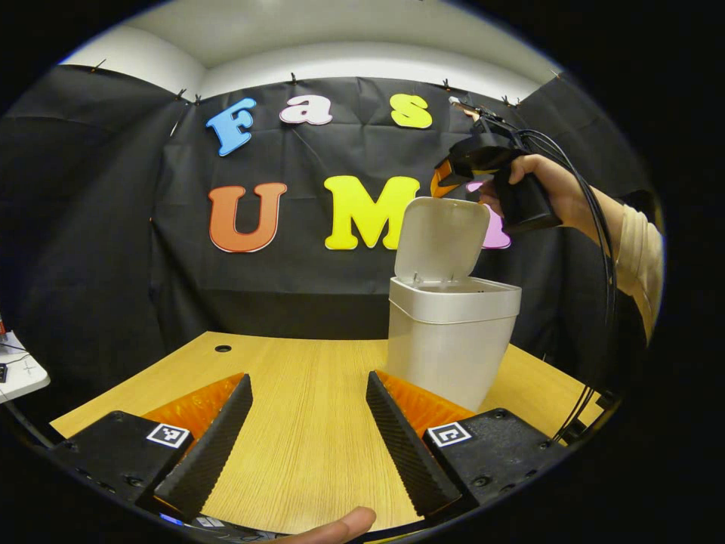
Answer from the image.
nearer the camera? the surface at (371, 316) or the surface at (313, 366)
the surface at (313, 366)

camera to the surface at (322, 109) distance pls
~30.5 inches

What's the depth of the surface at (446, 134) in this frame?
~32.9 inches

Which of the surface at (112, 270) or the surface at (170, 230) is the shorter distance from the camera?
the surface at (112, 270)

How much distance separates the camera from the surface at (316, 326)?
~30.4 inches

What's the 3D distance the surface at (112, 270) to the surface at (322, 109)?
~41.6 inches

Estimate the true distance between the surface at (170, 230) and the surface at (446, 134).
~46.8 inches

